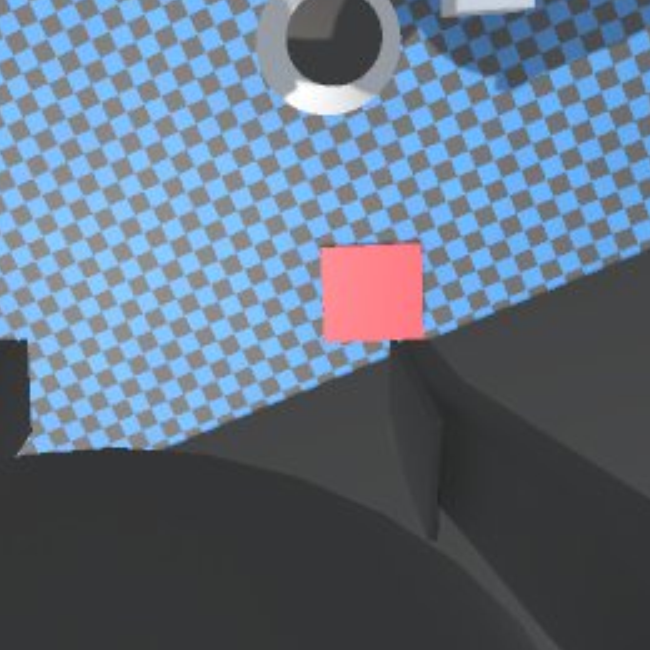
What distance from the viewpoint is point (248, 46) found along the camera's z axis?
0.333 metres

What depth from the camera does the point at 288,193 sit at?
35.8 cm

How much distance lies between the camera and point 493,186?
1.188 ft

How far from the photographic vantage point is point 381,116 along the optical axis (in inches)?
13.68

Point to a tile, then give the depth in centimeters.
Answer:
[371,291], 37.5 centimeters

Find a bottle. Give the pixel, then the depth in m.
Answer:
[328, 41], 0.216 m

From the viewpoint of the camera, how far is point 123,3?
323 mm

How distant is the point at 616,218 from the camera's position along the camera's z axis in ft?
1.215

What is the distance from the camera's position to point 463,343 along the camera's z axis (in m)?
1.209
